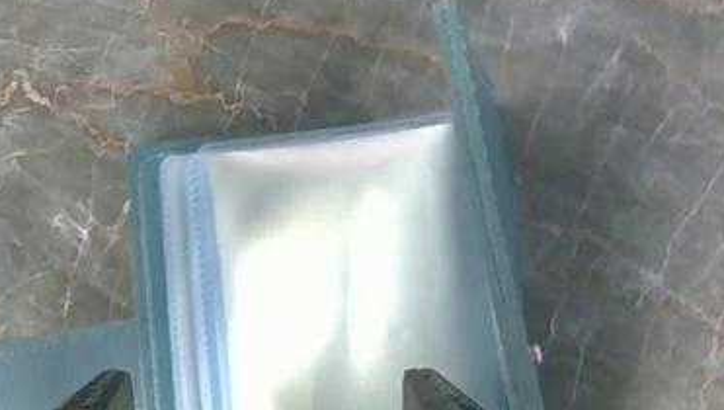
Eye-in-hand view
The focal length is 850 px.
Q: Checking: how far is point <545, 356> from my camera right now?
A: about 18.5 centimetres
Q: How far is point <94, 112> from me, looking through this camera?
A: about 21.4 centimetres
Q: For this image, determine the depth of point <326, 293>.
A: about 18.1 centimetres
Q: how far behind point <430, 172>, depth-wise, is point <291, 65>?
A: about 3.1 centimetres
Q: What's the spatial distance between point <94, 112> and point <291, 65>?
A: about 5.3 centimetres
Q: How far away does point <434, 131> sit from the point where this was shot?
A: about 17.6 centimetres
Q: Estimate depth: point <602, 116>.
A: about 18.9 centimetres
